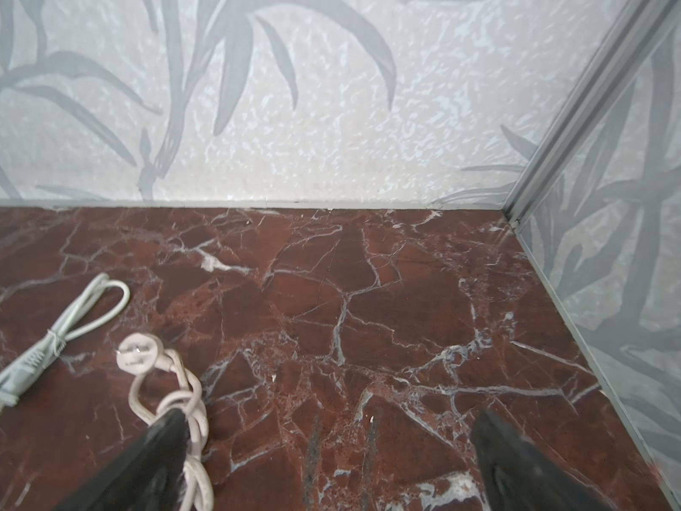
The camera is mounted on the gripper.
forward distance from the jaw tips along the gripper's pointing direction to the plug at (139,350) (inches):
6
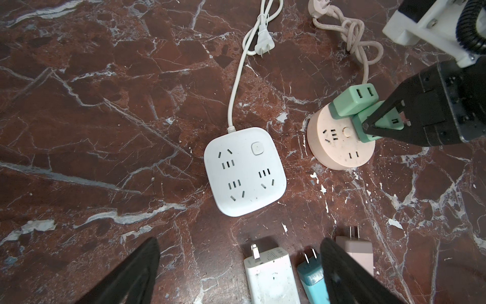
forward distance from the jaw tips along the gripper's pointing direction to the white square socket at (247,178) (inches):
5
